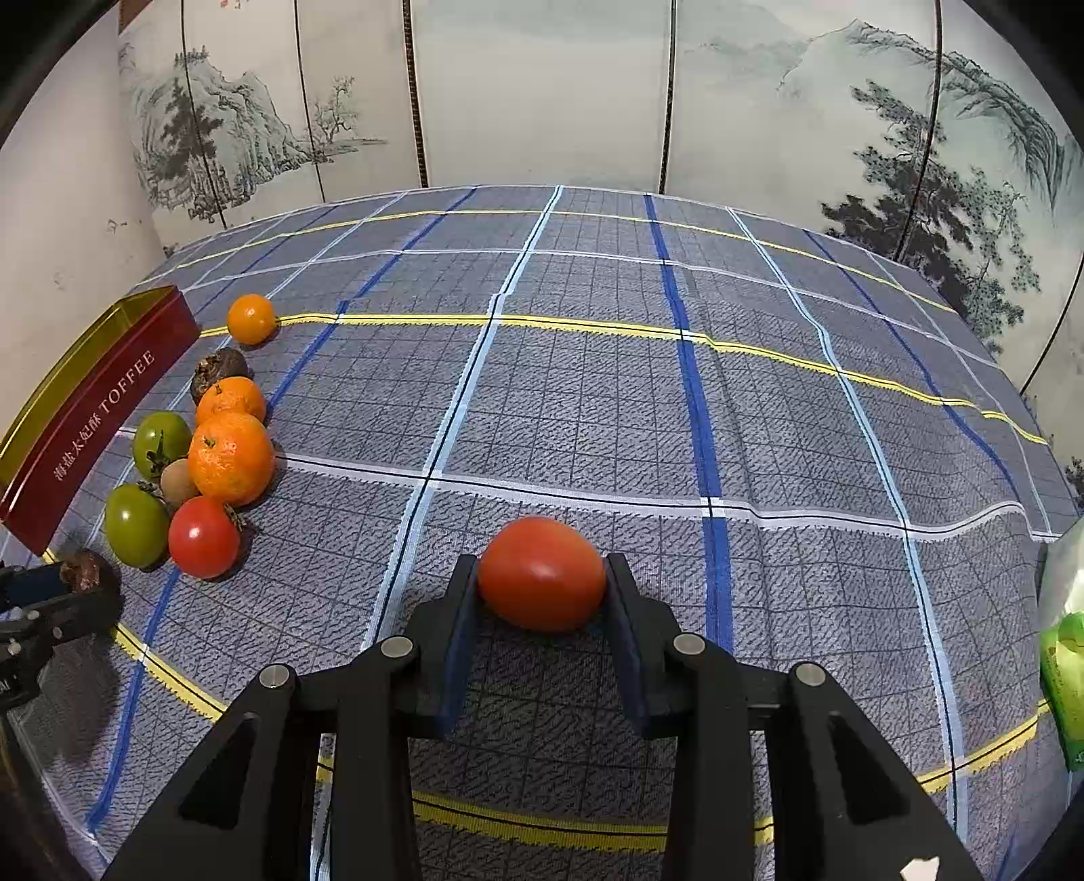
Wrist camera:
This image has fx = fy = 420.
Question: depth from camera for the red tomato at (x=542, y=575)
Answer: 100 millimetres.

Question: Tell me how wide the red tomato at (x=542, y=575) is.
Answer: 34 millimetres.

Question: From where this photo was taken, how far away is the blue-grey checked tablecloth at (x=610, y=407)?
Answer: 176 millimetres.

